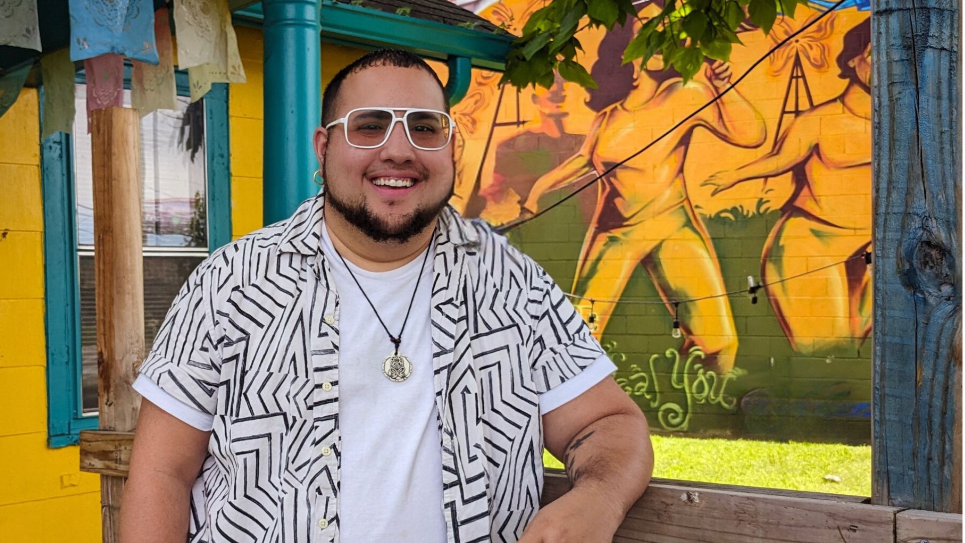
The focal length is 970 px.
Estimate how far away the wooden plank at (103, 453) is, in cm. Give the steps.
Opposite edges: (79, 453), (131, 453)
Real size ≈ 13.6 cm
Size in pixels = 131 - 79 = 52 px
Depth = focal length × real size / size in pixels = 970 × 13.6 / 52 = 253.7 cm
